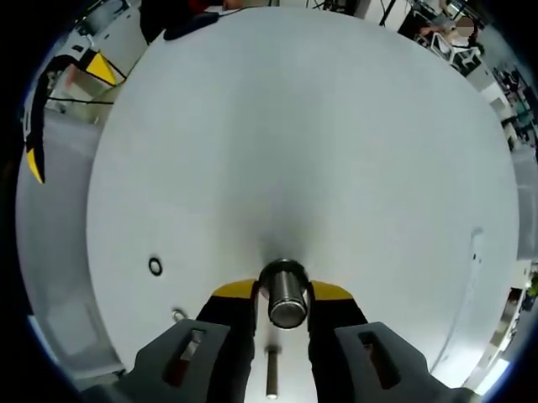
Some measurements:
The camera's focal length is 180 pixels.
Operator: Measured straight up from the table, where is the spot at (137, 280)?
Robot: 0.000 meters
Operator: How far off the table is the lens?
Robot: 0.142 meters
